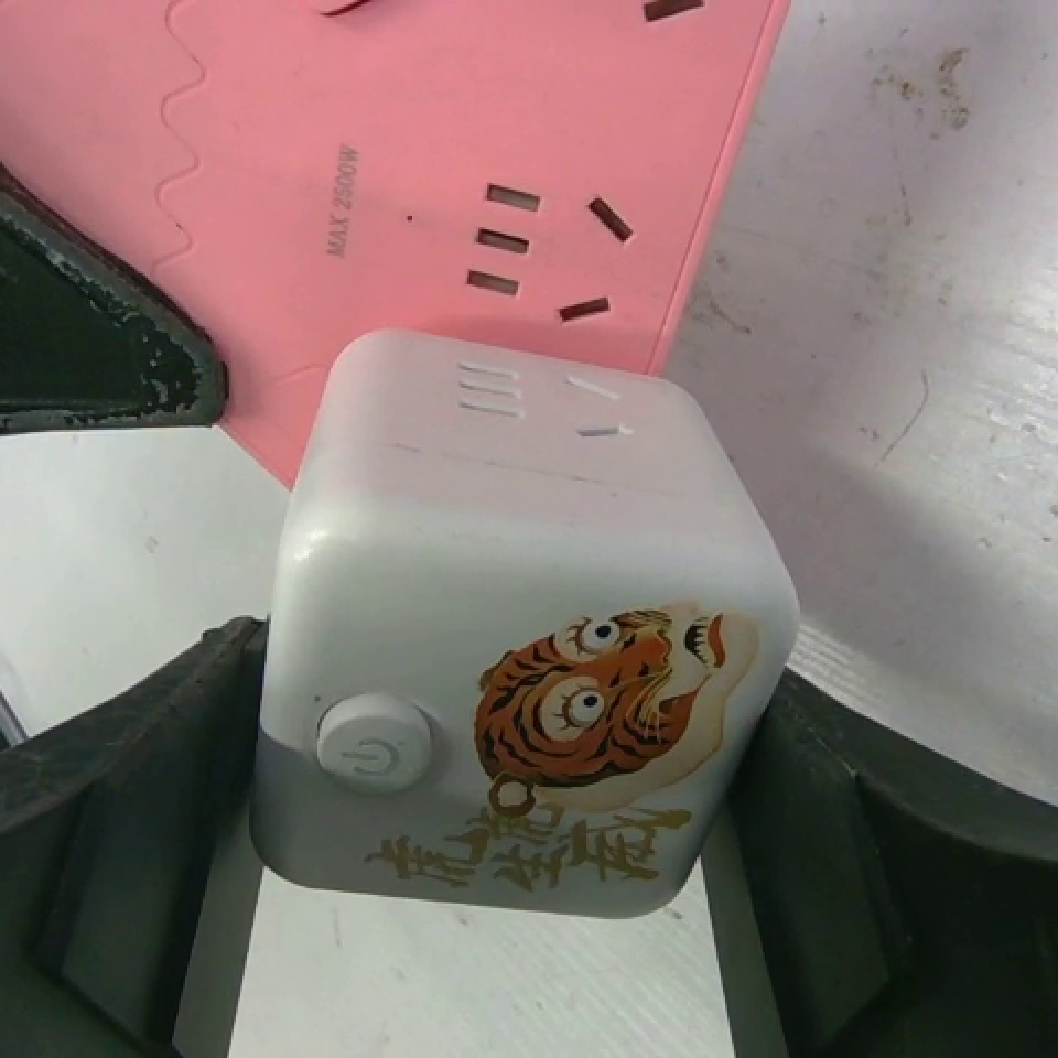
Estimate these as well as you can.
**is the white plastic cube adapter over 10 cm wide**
nope

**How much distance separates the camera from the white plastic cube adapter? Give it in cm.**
roughly 9.8 cm

